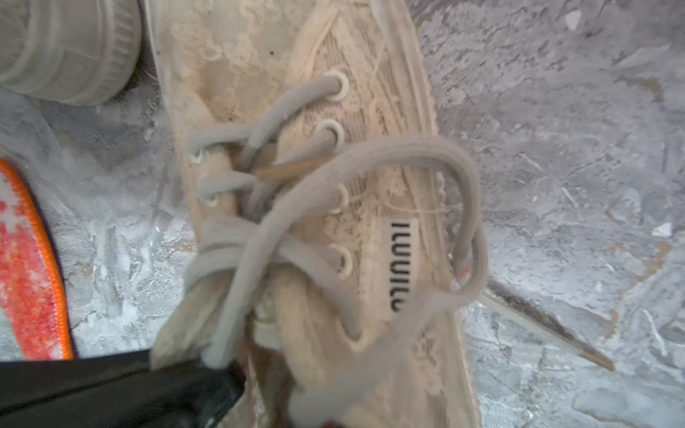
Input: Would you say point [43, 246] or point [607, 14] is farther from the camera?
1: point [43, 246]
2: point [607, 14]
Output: 1: point [43, 246]
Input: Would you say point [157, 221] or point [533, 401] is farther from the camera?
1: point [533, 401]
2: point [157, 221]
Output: 2: point [157, 221]
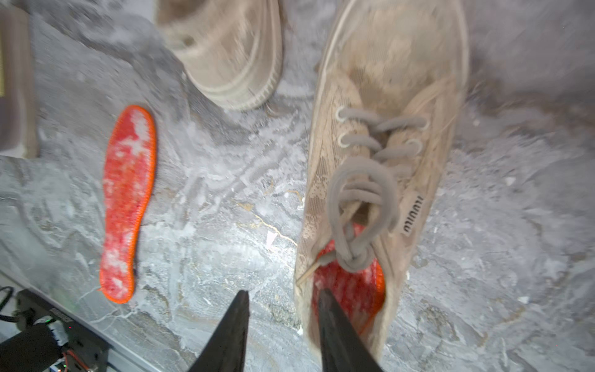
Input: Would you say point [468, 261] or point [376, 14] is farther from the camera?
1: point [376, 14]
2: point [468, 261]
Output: 2: point [468, 261]
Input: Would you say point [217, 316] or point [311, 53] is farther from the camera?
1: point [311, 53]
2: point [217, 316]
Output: 2: point [217, 316]
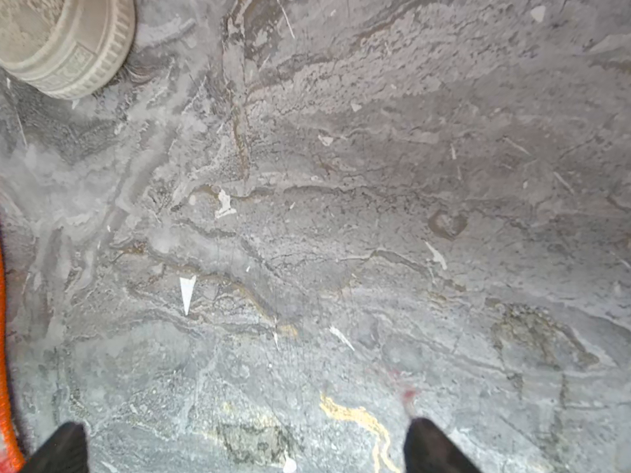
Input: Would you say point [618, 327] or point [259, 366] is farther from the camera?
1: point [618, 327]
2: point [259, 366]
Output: 2: point [259, 366]
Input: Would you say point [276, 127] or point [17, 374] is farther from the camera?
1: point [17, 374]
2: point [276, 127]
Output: 1: point [17, 374]
